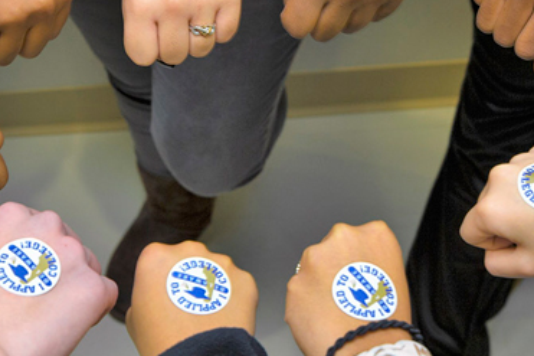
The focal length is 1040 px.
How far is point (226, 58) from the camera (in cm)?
75.4
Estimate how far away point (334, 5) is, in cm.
67.0
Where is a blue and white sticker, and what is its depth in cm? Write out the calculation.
Location: (364, 291)
Edge pixels: (336, 276), (396, 309)
Span in the image = √((396 − 336)² + (309 − 276)²) = 68 px
True span ≈ 4.1 cm
Depth = focal length × true span / span in the image = 1040 × 4.1 / 68 = 62.7 cm
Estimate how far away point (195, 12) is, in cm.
64.0
